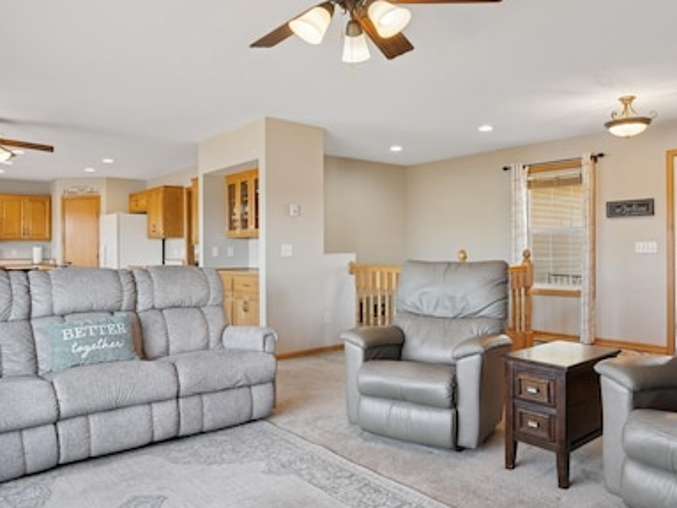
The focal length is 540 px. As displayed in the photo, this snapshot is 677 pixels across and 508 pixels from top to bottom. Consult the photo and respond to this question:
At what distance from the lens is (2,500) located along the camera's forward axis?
2674 millimetres

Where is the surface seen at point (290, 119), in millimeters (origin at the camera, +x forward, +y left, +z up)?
(5619, 496, 1404)

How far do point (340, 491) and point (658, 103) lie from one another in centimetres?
463

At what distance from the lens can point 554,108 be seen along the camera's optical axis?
521 cm

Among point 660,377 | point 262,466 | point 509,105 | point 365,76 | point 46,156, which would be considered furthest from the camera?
point 46,156

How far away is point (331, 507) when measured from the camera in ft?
8.32

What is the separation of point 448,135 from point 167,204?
182 inches

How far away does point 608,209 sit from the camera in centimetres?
633

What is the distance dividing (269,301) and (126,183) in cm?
590

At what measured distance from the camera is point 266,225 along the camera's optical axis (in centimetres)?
546

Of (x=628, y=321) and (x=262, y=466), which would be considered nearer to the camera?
(x=262, y=466)

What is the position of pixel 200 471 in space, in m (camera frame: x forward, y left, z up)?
(2.96, 0.74, -1.17)

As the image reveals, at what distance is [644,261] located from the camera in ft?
19.9

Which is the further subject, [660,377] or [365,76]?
[365,76]

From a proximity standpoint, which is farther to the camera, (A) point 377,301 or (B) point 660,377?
(A) point 377,301

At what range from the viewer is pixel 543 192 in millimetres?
6970

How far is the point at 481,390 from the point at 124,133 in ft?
16.8

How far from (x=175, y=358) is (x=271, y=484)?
1.15m

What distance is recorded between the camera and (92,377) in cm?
313

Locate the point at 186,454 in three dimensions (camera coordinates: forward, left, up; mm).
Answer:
(3212, 888, -1166)

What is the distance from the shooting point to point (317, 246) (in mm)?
5926

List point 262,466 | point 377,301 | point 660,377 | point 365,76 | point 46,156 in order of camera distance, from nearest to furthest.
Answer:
point 660,377, point 262,466, point 365,76, point 377,301, point 46,156

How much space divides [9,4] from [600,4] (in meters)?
3.28
